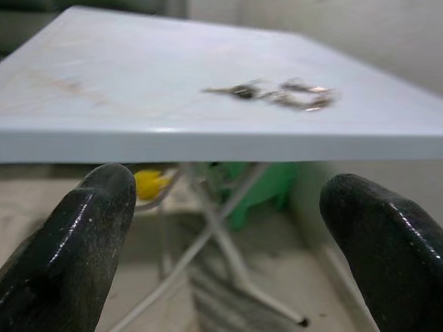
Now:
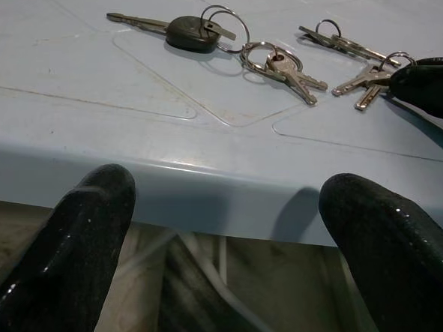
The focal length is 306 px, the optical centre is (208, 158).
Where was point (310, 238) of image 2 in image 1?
[323, 155]
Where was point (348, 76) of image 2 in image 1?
[313, 100]
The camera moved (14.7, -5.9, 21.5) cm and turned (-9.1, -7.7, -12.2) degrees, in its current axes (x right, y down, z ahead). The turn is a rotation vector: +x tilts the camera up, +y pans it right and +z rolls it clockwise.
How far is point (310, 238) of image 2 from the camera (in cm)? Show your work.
In image 1: (323, 155)
Lens distortion: small
With the camera's turn undone = (323, 155) rotated by (9.1, 7.7, 12.2) degrees = (377, 135)
Parallax in y = 135 - 238 = -103 px
Pixels from centre = 135 - 158 = -23 px
Depth = (focal length * move down - pixels from centre * move ahead) / parallax = (306 * (-5.9) - (-23) * 21.5) / (-103) = (-1805.4 - (-494.5)) / (-103) = -1310.9 / (-103) = 12.7 cm
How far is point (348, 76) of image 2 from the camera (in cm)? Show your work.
In image 1: (313, 100)
Lens distortion: small
With the camera's turn undone = (313, 100) rotated by (9.1, 7.7, 12.2) degrees = (383, 74)
Parallax in x = 383 - 348 = 35 px
Pixels from centre = 383 - 208 = 175 px
Depth = (focal length * move right - pixels from centre * move ahead) / parallax = (306 * 14.7 - 175 * 21.5) / 35 = (4498.2 - 3762.5) / 35 = 735.7 / 35 = 21.0 cm
